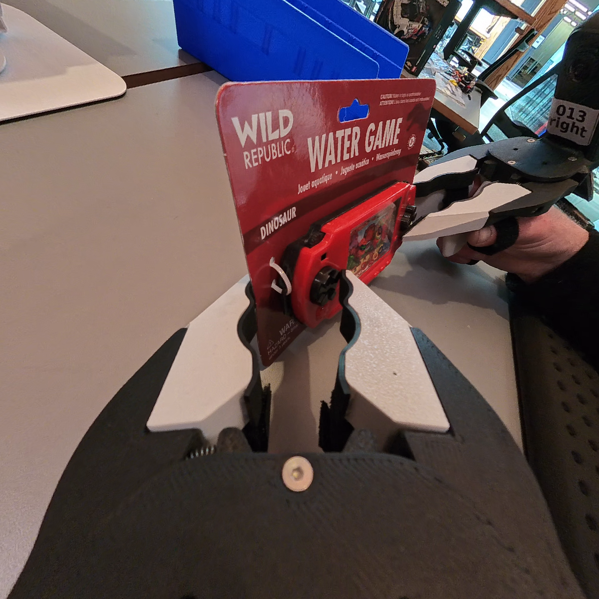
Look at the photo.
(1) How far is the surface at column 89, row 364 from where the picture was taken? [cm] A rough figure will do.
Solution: Its depth is about 14 cm.
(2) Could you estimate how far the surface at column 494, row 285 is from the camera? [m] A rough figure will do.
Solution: Maybe 0.33 m.
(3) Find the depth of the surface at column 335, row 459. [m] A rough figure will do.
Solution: 0.05 m, roughly.
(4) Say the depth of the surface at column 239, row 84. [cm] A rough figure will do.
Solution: 8 cm.
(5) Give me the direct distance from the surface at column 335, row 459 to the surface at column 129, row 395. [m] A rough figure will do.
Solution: approx 0.06 m
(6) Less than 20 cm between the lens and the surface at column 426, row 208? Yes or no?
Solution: no
